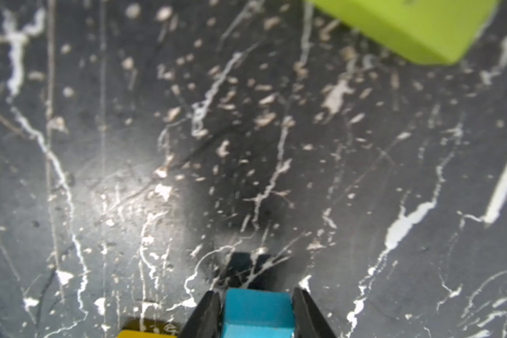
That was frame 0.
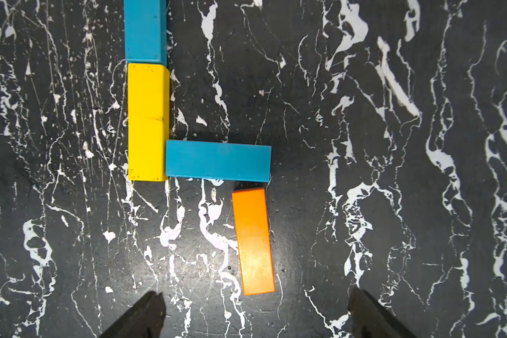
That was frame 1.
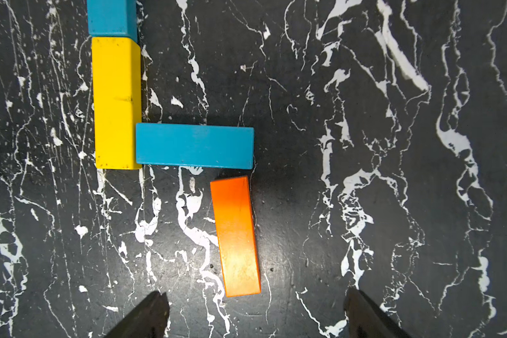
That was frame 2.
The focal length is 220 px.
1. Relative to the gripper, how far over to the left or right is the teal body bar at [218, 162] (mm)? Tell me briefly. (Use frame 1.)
Around 35 mm to the left.
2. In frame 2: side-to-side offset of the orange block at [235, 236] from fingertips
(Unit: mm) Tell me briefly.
Should be 19 mm to the left.
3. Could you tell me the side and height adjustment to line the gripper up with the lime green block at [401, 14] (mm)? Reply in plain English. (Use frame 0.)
34 mm to the right and 98 mm up in the gripper's frame.
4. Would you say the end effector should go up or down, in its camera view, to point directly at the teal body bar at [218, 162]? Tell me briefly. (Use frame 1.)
Looks like up.
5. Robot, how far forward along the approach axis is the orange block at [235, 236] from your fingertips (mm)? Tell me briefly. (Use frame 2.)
Something like 70 mm.
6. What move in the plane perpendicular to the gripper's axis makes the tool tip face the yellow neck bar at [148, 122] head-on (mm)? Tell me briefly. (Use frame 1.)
Just 93 mm to the left and 47 mm up.
